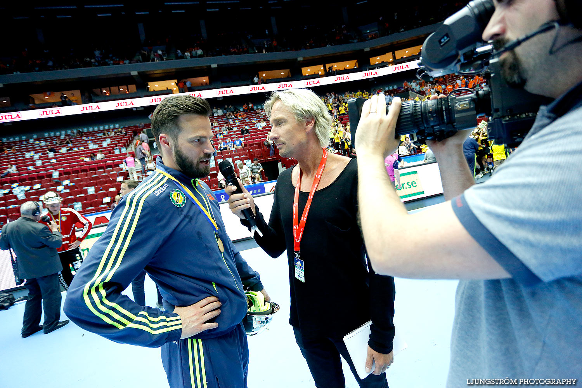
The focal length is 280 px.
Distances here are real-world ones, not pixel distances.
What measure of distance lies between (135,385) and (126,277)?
2116 millimetres

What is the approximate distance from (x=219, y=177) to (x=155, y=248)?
30.4 feet

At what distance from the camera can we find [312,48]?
81.4ft

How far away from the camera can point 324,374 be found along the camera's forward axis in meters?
1.47

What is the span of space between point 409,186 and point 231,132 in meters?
13.6

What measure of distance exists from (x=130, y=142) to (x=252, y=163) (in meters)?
11.1

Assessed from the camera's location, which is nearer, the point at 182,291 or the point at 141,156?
the point at 182,291

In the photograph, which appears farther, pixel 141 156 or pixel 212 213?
pixel 141 156

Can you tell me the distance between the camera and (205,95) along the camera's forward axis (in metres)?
20.2

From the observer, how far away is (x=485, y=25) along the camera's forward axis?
2.11 ft

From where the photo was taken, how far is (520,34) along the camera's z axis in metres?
0.49

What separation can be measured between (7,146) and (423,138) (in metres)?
24.5

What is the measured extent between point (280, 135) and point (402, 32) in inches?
1081

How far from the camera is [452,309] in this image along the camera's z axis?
2875 mm

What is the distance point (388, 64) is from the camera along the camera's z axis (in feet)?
84.2

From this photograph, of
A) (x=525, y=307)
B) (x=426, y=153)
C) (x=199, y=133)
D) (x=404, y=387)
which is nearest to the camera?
(x=525, y=307)

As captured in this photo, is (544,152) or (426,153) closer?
(544,152)

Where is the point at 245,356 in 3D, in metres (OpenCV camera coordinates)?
(-0.25, 0.89, 1.56)

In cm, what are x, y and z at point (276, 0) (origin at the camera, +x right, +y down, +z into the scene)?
(-132, -1804, 2652)

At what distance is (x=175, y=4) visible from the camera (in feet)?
81.5

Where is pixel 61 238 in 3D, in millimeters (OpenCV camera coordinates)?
(-3063, 597, 3795)

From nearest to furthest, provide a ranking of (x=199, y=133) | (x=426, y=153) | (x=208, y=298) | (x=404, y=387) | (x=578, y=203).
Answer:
1. (x=578, y=203)
2. (x=208, y=298)
3. (x=199, y=133)
4. (x=404, y=387)
5. (x=426, y=153)

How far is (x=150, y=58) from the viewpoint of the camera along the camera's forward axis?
2125 centimetres
